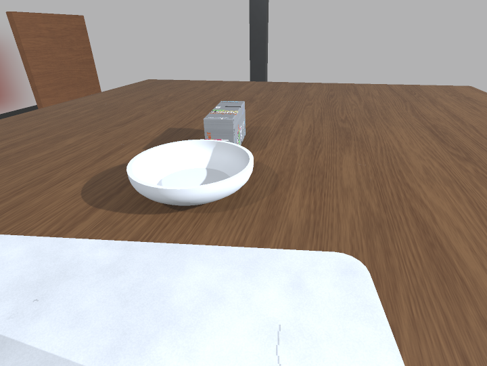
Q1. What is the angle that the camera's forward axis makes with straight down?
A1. About 63°

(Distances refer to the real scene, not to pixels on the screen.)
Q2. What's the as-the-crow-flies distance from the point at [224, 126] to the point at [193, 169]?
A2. About 5.7 centimetres

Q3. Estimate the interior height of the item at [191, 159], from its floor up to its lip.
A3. About 2.3 centimetres

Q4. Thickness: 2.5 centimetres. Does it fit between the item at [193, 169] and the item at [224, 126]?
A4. No

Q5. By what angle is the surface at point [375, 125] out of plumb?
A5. About 90°

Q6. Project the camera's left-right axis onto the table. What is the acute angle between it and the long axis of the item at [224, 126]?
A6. About 82°

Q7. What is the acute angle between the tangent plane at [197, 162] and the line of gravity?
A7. About 56°

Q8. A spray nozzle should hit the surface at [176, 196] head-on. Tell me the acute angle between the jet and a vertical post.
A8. About 80°

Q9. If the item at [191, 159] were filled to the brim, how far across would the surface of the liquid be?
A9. About 9.8 centimetres

